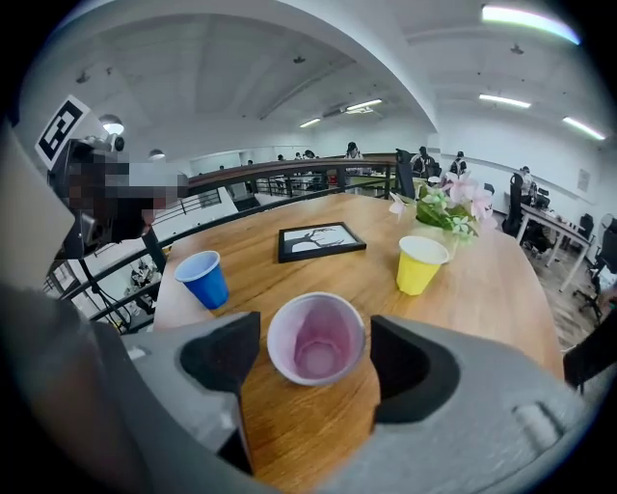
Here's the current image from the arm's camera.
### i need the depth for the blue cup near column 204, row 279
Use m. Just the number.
0.173

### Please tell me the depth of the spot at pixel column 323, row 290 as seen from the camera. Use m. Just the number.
0.234

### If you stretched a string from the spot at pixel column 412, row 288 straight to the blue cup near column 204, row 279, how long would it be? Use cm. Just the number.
30.9

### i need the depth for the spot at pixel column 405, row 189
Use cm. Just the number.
141.3

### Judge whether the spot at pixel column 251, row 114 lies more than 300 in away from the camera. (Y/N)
N.

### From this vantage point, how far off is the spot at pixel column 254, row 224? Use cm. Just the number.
54.1

